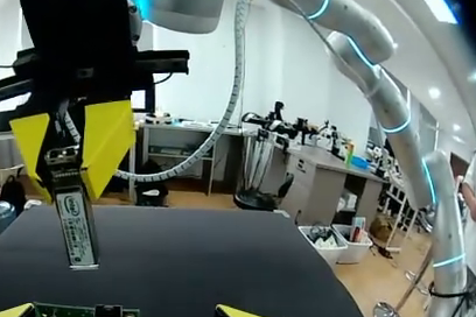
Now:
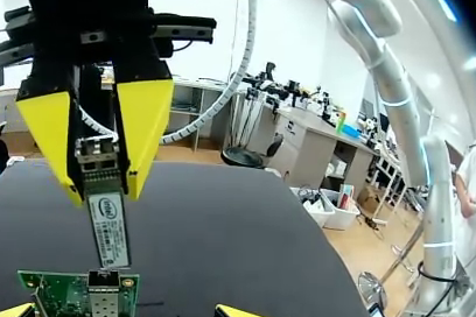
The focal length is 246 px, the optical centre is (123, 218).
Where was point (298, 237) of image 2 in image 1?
[304, 273]
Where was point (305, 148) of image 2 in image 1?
[315, 185]
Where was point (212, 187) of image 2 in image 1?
[221, 230]
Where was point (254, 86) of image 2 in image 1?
[264, 127]
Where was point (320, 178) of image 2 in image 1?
[332, 214]
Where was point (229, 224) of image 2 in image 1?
[236, 265]
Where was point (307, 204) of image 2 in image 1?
[319, 241]
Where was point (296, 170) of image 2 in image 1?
[308, 208]
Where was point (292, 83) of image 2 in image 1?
[300, 120]
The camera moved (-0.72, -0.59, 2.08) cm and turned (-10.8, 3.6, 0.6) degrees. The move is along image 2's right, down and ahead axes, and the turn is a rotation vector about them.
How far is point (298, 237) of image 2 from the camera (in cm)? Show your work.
Same point in image 1: (304, 273)
Lens distortion: too large to triangulate
Estimated depth ≈ 37.1 cm
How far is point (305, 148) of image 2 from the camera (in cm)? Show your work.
Same point in image 1: (315, 185)
Lens distortion: too large to triangulate
Estimated depth ≈ 140.5 cm
